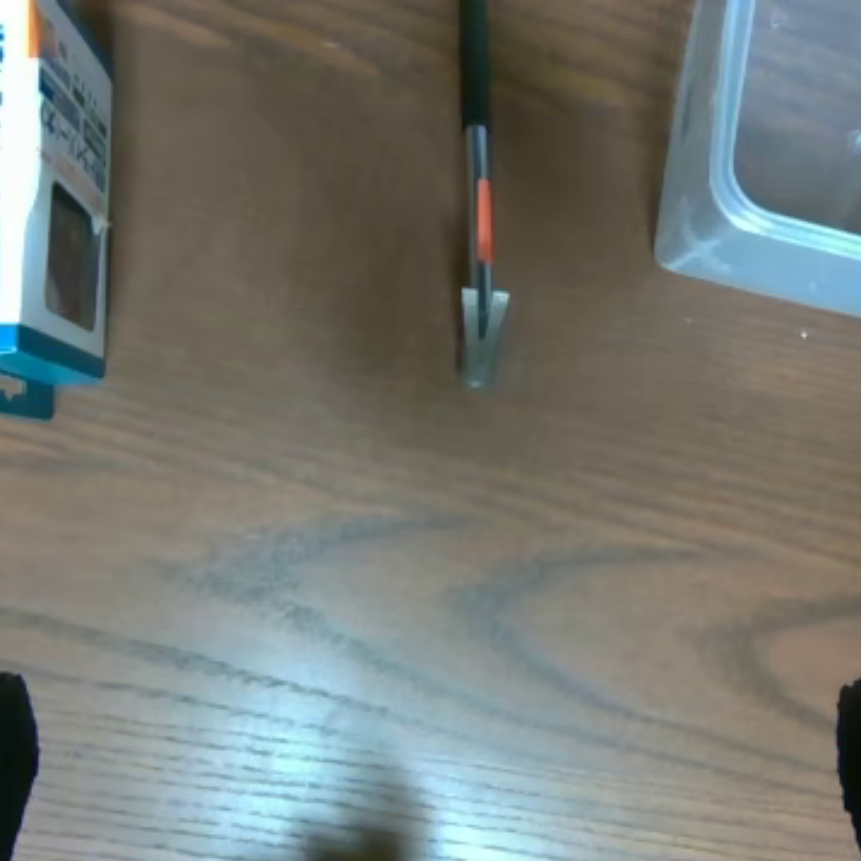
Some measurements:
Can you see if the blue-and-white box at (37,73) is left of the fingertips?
Yes
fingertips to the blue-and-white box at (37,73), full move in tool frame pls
Left 13.8 cm, then up 6.7 cm, then forward 20.3 cm
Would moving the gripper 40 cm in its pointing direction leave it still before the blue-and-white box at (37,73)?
No
